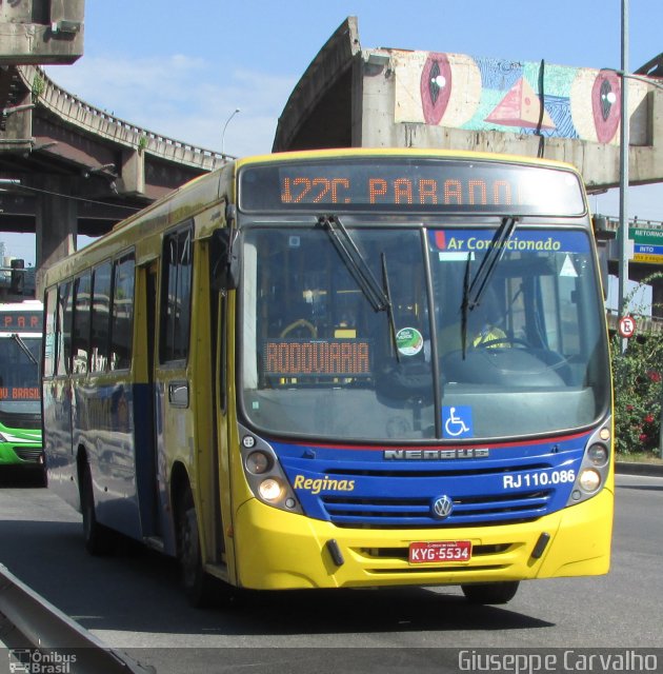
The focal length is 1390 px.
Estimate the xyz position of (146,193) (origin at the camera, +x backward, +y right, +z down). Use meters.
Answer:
(-57.12, -7.56, -5.88)

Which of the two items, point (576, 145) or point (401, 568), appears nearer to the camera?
point (401, 568)

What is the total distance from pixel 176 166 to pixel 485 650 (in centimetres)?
5276

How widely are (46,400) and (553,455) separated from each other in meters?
9.72

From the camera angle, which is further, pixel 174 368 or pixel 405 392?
pixel 174 368

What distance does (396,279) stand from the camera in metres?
8.23

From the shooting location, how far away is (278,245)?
27.1ft

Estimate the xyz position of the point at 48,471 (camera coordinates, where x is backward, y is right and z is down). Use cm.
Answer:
(-1630, -330, 157)

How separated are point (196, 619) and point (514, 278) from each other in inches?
116

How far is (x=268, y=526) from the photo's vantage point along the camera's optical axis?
25.4 ft

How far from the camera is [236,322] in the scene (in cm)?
816

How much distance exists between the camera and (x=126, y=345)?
38.0 ft

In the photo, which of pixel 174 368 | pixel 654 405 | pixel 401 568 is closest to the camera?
pixel 401 568

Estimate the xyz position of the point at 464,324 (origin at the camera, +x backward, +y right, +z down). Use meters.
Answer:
(-8.25, 0.79, -0.07)

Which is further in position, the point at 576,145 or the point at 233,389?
the point at 576,145

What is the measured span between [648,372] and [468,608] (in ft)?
71.5

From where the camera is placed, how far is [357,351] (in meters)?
8.13

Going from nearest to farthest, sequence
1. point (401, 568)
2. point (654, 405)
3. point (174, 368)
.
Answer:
point (401, 568)
point (174, 368)
point (654, 405)

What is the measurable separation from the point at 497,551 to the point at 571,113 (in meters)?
34.1

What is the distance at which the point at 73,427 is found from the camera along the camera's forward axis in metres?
14.4

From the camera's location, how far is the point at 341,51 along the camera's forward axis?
38.3 metres

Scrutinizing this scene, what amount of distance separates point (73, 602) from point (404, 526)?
10.0 ft

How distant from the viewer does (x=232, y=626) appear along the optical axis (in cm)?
853
